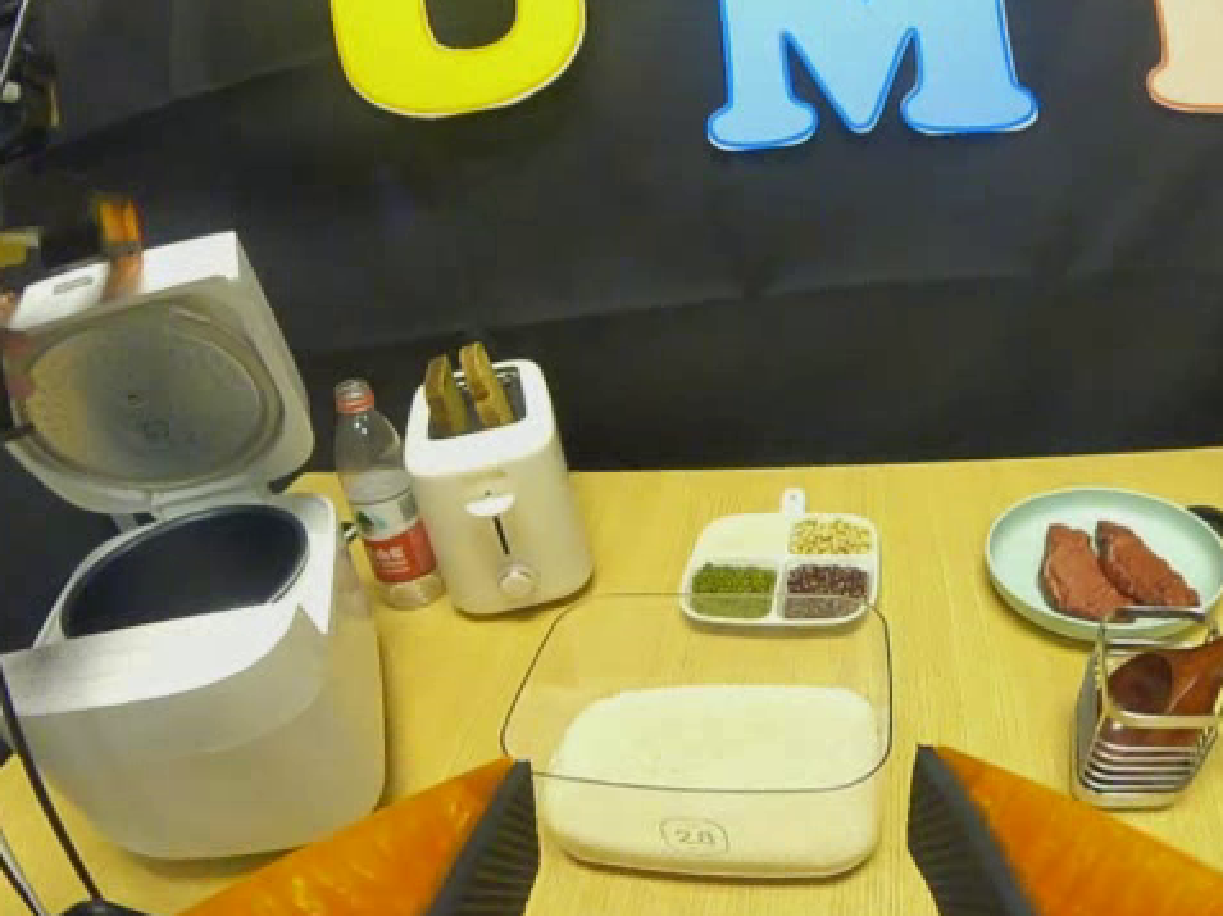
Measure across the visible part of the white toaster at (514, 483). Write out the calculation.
True size: about 11.5 cm
Opposite edges: (422, 507), (566, 471)
Apparent size = sqrt((566 - 422)^2 + (507 - 471)^2) = 148 px
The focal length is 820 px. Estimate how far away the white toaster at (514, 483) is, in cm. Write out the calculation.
Depth = focal length * true size / apparent size = 820 * 11.5 / 148 = 63.7 cm
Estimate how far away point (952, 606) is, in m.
0.597
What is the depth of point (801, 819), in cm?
36.6
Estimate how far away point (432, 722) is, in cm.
53.5
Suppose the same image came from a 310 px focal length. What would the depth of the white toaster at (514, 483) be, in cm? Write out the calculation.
Depth = focal length * true size / apparent size = 310 * 11.5 / 148 = 24.1 cm
